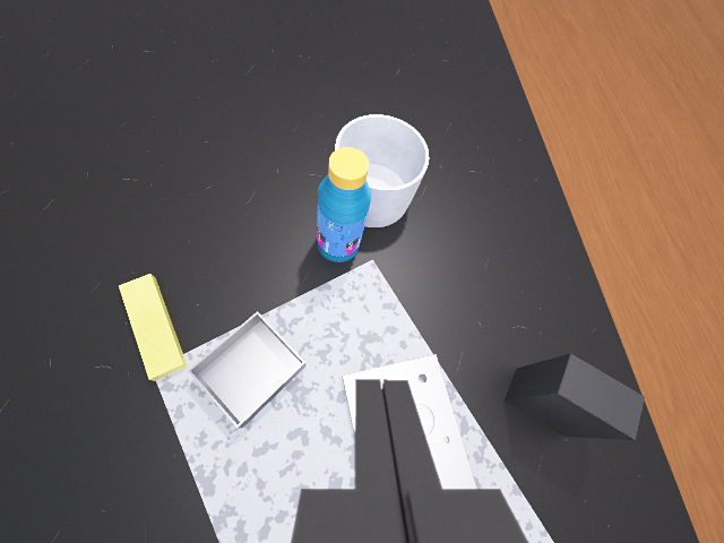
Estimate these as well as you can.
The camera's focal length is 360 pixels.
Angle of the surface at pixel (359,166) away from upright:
90 deg
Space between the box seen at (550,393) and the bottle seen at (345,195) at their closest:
198 mm
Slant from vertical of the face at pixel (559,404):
0 deg
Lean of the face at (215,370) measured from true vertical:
89 deg
